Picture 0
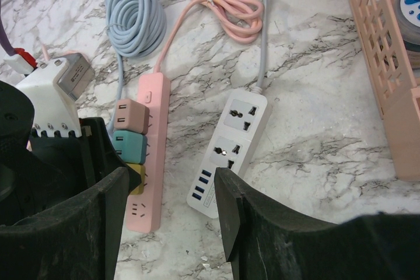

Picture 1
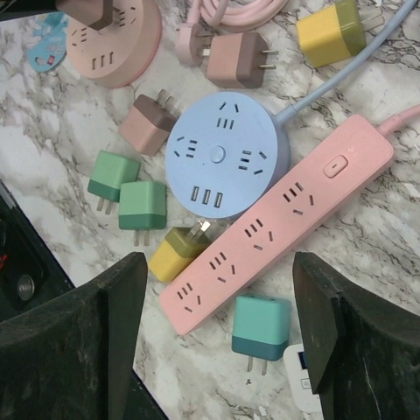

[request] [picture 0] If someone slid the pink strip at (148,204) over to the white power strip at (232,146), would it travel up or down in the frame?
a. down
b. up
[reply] b. up
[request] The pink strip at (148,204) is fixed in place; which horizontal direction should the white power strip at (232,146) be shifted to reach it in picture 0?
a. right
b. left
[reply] b. left
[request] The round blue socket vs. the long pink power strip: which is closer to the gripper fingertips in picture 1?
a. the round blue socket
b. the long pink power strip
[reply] b. the long pink power strip
